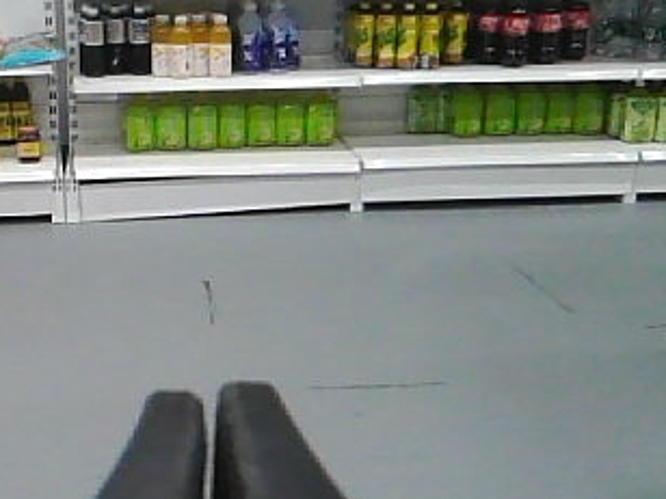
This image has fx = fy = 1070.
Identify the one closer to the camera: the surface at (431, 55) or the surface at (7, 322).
surface at (7, 322)
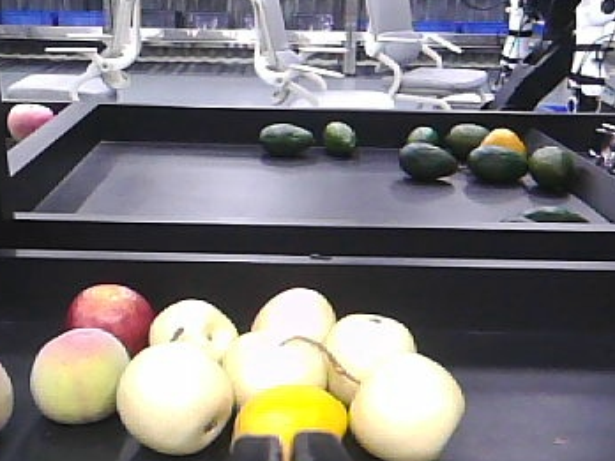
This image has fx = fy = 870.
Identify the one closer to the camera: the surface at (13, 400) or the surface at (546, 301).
surface at (13, 400)
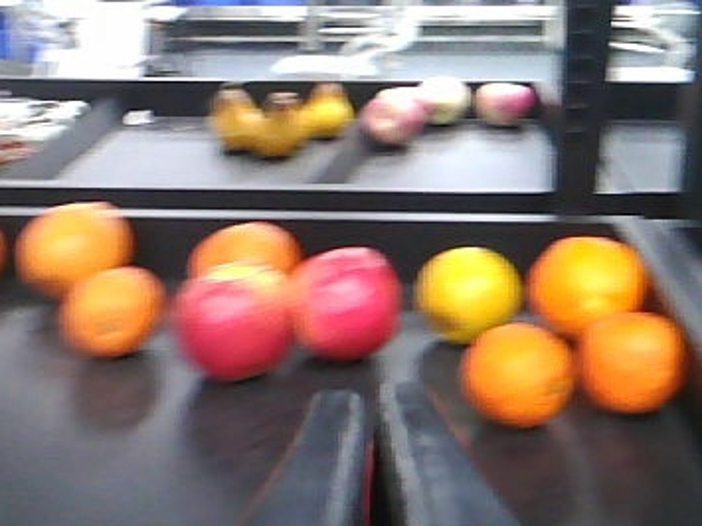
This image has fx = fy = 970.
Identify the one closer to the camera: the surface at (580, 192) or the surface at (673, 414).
surface at (673, 414)
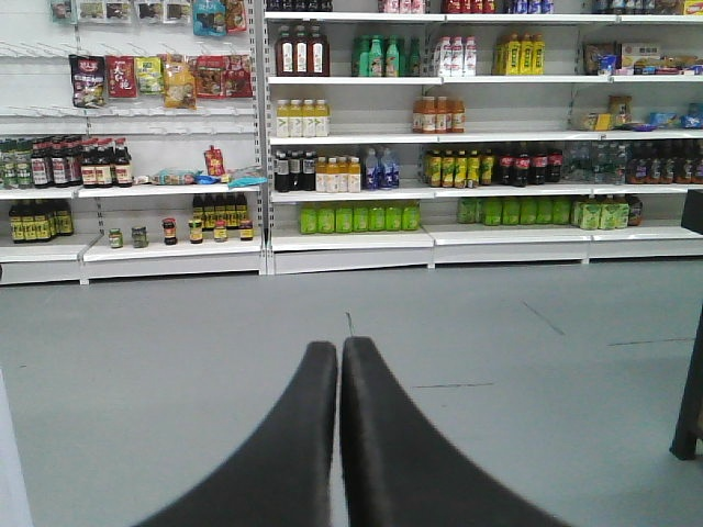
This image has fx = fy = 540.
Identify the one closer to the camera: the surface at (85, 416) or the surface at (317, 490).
surface at (317, 490)
